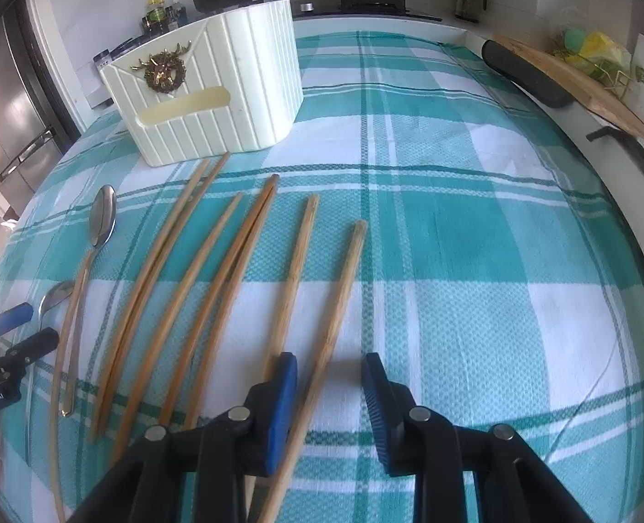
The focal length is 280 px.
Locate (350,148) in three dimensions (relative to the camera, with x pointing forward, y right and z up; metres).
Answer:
(0.213, 0.022, 0.091)

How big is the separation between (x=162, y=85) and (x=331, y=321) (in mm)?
216

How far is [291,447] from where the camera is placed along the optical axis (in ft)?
0.334

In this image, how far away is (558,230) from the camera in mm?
153

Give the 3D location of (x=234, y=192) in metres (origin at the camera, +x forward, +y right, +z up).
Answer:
(0.198, -0.065, 0.052)

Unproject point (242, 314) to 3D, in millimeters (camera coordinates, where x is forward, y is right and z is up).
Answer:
(143, -42, -27)

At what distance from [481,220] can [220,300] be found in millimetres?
168

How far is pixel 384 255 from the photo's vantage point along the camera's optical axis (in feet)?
0.506

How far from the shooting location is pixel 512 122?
23.8 cm

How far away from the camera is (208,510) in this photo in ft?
0.117

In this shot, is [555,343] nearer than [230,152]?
Yes

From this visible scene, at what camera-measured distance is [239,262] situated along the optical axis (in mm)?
158

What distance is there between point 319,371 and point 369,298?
0.045 m

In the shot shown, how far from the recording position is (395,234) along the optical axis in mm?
162

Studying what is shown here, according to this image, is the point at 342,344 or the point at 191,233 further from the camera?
the point at 191,233

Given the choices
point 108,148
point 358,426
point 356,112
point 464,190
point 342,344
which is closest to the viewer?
point 358,426

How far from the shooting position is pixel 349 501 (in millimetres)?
87

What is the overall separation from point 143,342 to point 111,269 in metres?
0.079

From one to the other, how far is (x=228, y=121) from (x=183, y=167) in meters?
0.066

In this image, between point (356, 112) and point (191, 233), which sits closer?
point (191, 233)

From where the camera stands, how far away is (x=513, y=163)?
19.4cm

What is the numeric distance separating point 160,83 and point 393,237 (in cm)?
21.2

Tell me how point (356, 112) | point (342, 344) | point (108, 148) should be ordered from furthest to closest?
point (108, 148), point (356, 112), point (342, 344)
